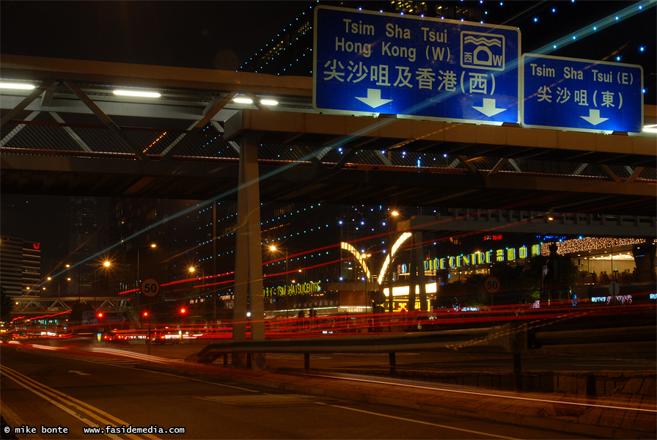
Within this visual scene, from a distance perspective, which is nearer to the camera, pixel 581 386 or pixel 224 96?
pixel 581 386

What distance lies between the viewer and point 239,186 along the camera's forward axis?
19.6 metres

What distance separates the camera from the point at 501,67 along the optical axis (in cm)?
1706

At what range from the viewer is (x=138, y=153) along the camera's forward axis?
2097 centimetres

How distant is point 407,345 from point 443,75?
23.7 ft

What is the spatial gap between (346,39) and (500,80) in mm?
4253

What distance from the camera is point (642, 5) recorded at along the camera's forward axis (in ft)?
219

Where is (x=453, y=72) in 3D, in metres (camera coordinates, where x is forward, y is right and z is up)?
(16.70, 3.10, 3.67)

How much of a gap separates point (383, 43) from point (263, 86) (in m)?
5.54

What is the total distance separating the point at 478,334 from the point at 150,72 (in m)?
13.1

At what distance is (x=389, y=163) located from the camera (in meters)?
23.7

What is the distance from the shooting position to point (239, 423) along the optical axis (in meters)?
9.55

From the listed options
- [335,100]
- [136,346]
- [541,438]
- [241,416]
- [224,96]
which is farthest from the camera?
[136,346]

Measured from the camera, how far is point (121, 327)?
75375mm

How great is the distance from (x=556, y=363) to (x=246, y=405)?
12283 mm

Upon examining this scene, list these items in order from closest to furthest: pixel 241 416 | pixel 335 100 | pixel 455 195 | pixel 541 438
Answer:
1. pixel 541 438
2. pixel 241 416
3. pixel 335 100
4. pixel 455 195

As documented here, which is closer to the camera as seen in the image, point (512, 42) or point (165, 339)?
point (512, 42)

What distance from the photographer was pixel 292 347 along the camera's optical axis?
16.4 m

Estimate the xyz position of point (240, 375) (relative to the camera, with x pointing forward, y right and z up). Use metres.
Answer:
(17.11, -2.23, -3.96)

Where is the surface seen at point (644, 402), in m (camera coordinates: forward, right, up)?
(8.43, 3.96, -2.28)

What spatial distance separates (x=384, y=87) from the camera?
53.6ft

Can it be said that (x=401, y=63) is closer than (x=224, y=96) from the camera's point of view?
Yes

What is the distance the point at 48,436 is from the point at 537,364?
49.1ft
